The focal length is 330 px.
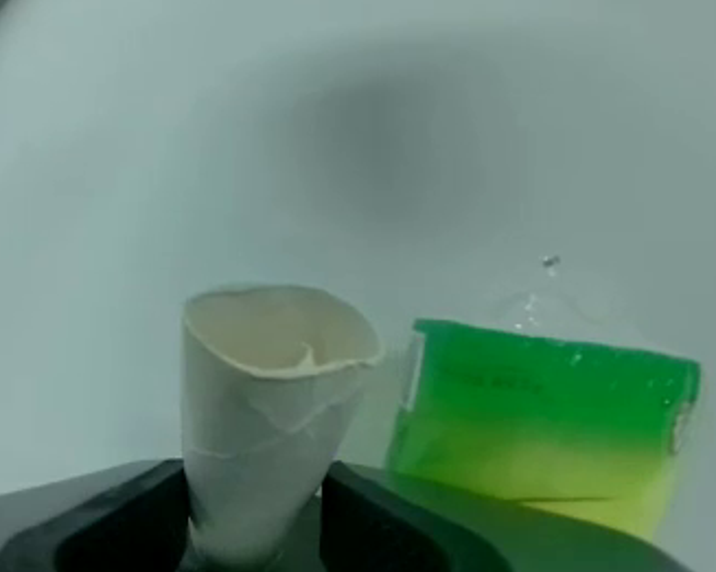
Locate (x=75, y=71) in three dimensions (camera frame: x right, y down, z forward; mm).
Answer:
(-326, -281, 268)

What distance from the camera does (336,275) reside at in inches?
6.75

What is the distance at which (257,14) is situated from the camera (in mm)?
211

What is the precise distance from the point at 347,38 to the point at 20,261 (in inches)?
16.21

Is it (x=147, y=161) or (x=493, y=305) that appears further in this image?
(x=147, y=161)

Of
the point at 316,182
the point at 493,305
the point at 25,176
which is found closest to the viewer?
the point at 493,305

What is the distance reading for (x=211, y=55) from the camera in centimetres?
21.6

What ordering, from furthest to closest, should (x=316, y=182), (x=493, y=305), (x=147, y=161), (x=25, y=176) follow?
(x=25, y=176) > (x=147, y=161) > (x=316, y=182) > (x=493, y=305)

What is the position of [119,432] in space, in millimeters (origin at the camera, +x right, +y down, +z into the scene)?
(-176, 115, 193)

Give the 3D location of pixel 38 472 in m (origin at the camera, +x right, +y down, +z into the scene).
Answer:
(-0.331, 0.210, 0.215)

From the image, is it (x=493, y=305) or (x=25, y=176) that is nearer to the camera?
(x=493, y=305)

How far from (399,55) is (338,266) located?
12.9 centimetres

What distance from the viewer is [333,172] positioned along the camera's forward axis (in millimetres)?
179

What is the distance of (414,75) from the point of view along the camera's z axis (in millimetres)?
175

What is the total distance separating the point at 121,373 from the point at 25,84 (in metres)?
0.546

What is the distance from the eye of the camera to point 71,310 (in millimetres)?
222

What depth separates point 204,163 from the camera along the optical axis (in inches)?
7.97

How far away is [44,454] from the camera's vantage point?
214 mm

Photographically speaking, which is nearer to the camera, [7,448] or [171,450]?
[171,450]

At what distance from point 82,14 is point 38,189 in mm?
296

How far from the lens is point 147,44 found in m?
0.240

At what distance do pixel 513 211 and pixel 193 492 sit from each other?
17.1 centimetres

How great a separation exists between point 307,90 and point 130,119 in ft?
0.577
